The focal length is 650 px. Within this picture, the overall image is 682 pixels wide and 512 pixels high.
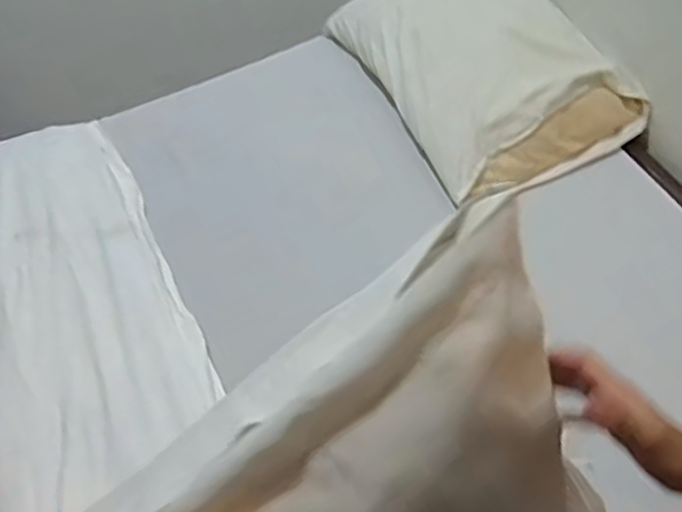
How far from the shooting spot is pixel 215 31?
1.64 metres

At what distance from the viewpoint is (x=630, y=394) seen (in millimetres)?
547

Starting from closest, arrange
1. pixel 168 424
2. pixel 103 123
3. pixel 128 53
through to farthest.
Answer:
pixel 168 424 → pixel 103 123 → pixel 128 53

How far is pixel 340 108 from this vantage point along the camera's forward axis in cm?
145.6

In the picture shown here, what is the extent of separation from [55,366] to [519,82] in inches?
33.73

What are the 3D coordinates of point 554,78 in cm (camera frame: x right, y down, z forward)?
(37.3, -31.0, 108.8)

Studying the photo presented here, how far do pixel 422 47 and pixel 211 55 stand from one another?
0.64 metres

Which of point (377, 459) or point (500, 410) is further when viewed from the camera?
point (500, 410)

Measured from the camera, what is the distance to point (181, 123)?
4.742ft

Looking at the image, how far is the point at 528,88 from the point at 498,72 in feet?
0.23

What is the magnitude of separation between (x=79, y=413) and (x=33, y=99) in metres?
0.99

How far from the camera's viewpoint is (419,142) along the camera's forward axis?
1.19 metres

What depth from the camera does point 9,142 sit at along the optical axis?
1.31 metres

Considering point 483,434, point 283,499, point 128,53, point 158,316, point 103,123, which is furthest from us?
point 128,53

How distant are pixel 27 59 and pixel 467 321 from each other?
1521mm

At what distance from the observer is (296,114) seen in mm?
1469

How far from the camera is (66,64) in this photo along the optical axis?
5.489ft

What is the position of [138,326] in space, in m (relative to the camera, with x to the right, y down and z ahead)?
(-0.295, 0.106, 1.068)

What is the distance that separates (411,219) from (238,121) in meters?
0.43

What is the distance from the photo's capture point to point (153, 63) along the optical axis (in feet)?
5.50

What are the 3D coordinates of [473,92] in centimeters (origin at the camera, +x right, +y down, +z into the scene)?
(24.1, -29.6, 115.5)

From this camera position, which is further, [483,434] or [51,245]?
[51,245]
